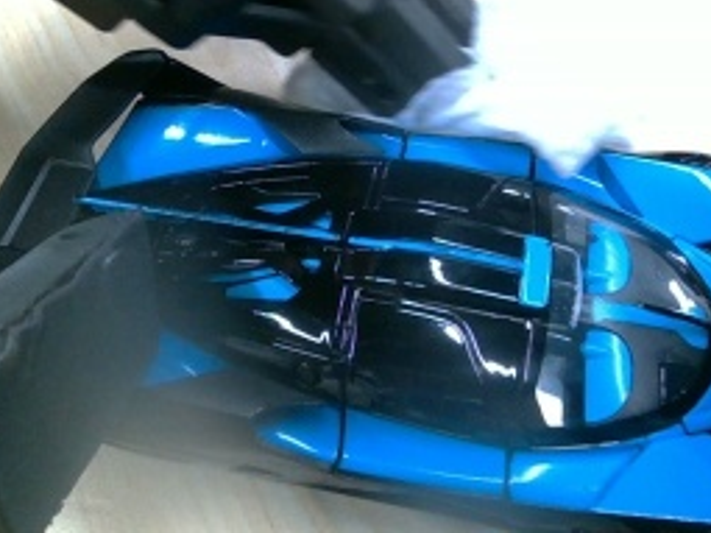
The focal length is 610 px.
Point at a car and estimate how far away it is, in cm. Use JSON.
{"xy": [453, 313], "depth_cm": 8.8}
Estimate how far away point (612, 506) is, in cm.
8.3
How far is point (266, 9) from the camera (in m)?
0.093
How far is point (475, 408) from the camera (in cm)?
8.7
